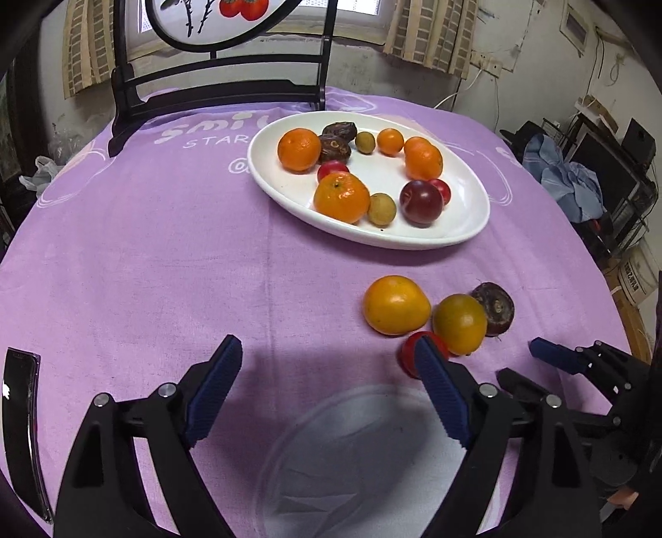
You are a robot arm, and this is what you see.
[INFO] the point at [346, 478] depth (from camera): 10.5 cm
[INFO] the point at [385, 249] → the point at [410, 296] length: 7.1 cm
[INFO] depth reading for the point at [150, 104]: 28.3 cm
[INFO] the point at [399, 378] observed depth: 14.3 cm
[INFO] the point at [385, 249] range from camera: 20.4 cm
[INFO] real distance the point at [399, 378] to the point at [388, 143]: 26.4 cm
